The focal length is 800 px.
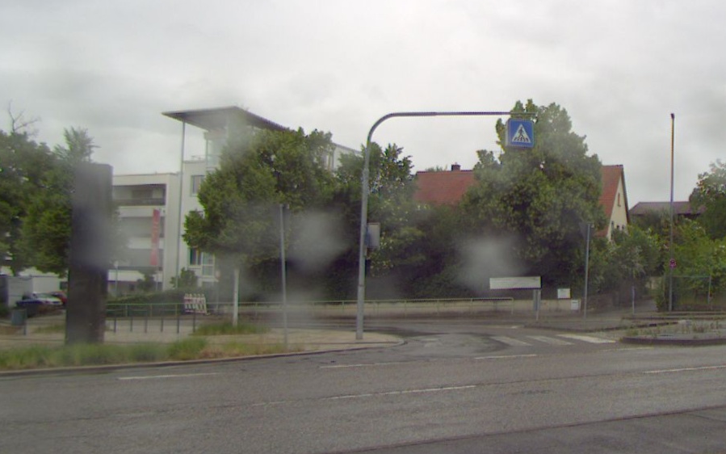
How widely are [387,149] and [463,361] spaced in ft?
184

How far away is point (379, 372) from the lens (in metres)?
11.0

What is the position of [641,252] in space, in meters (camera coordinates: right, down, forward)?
(19.36, 1.65, 53.34)

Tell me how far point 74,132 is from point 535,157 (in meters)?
25.8

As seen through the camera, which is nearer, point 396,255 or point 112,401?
point 112,401

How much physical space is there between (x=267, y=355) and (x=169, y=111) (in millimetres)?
61857

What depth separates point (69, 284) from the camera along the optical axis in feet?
76.0

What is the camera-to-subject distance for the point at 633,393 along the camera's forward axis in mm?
8847

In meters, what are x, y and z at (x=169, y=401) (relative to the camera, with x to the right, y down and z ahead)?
(-2.09, 1.85, 8.99)

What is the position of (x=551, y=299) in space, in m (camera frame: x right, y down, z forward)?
(10.63, 3.89, 43.75)

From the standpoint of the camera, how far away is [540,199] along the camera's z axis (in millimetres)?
41528

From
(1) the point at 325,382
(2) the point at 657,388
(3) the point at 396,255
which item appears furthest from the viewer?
(3) the point at 396,255

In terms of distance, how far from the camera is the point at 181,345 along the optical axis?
14389 mm

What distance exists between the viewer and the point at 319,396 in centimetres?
905

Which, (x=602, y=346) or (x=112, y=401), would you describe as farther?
(x=602, y=346)

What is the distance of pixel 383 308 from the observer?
4724 centimetres

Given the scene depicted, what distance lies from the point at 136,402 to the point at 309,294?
41.8 metres

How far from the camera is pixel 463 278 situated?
152 feet

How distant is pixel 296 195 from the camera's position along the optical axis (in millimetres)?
50236

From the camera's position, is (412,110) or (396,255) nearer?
(412,110)

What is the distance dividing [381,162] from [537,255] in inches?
1012

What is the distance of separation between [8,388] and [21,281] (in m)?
63.8

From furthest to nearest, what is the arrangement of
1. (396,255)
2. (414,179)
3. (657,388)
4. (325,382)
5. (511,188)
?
(414,179), (396,255), (511,188), (325,382), (657,388)
